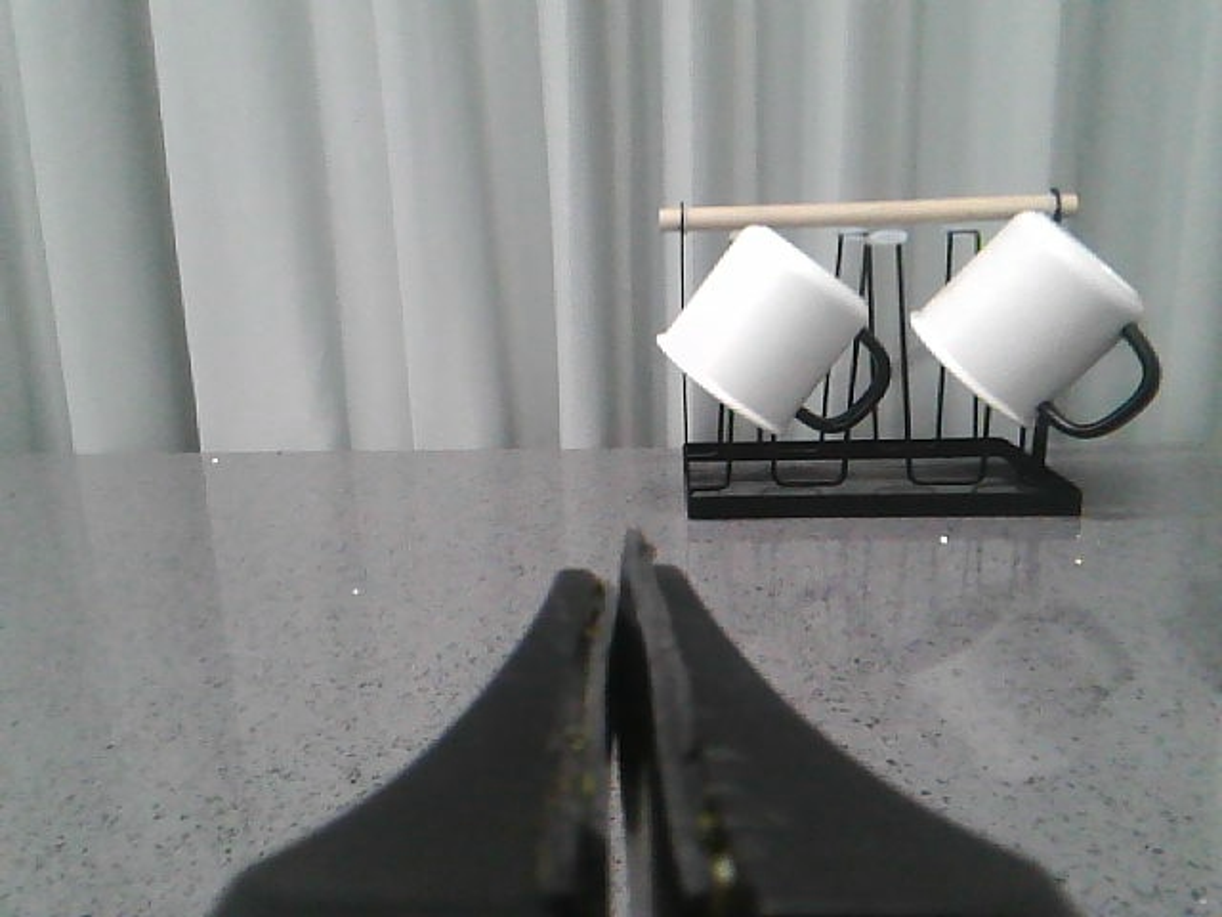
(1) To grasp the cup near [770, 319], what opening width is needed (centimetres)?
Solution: Around 8.8cm.
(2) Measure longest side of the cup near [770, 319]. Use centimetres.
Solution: Around 12.4cm.
